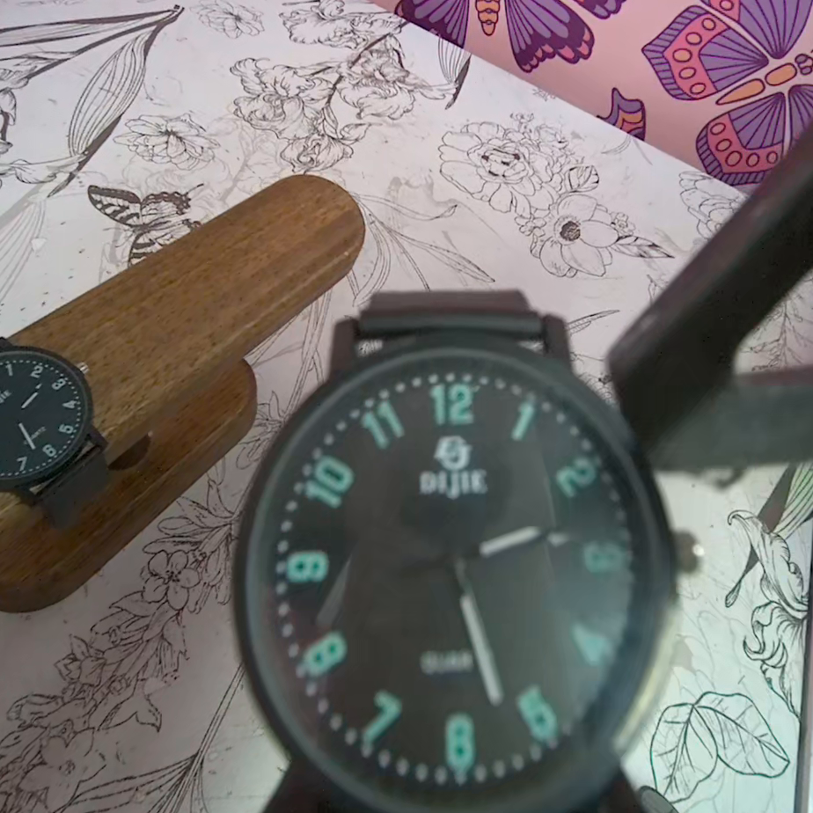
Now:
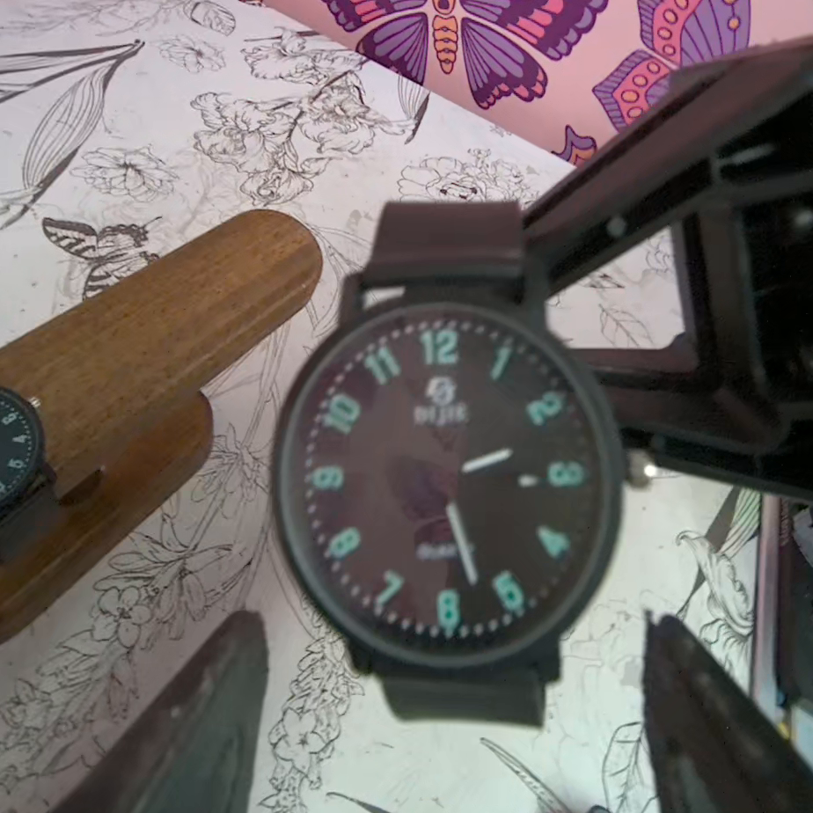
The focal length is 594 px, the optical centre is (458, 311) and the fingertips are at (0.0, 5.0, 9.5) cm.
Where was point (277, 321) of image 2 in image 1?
[319, 290]
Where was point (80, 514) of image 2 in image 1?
[130, 478]
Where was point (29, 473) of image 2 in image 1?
[79, 439]
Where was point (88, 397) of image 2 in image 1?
[135, 364]
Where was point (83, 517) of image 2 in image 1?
[132, 482]
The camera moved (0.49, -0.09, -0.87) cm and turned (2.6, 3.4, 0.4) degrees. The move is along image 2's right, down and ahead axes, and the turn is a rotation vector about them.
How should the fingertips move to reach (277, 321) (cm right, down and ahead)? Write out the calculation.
Match in image 1: (319, 290)
Lens distortion: small
Corrected for the turn = (319, 290) rotated by (-2.6, -3.4, -0.4) degrees = (281, 318)
Disparity in x = 281 - 277 = 4 px, too small to triangulate
Depth by eye ≈ 26.9 cm
Right of the camera = (x - centre x) * depth / focal length = (277 - 458) * 26.9 / 594 = -8.2 cm
Down from the camera = (y - centre y) * depth / focal length = (321 - 311) * 26.9 / 594 = 0.5 cm
From the fingertips = (right, down, depth) - fingertips = (-8.2, 0.5, 26.9) - (0.0, 5.0, 9.5) = (-8.2, -4.5, 17.4) cm
Would the fingertips close on that exact spot? no
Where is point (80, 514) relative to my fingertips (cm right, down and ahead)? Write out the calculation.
Match in image 1: (130, 478)
Lens distortion: small
Corrected for the turn = (130, 478) rotated by (-2.6, -3.4, -0.4) degrees = (79, 517)
Disparity in y = 517 - 514 = 3 px, too small to triangulate
Depth by eye ≈ 24.0 cm
Right of the camera ≈ -15.2 cm
Down from the camera ≈ 7.7 cm
From the fingertips = (right, down, depth) - fingertips = (-15.2, 7.7, 24.0) - (0.0, 5.0, 9.5) = (-15.2, 2.7, 14.5) cm
Would the fingertips close on that exact spot? no
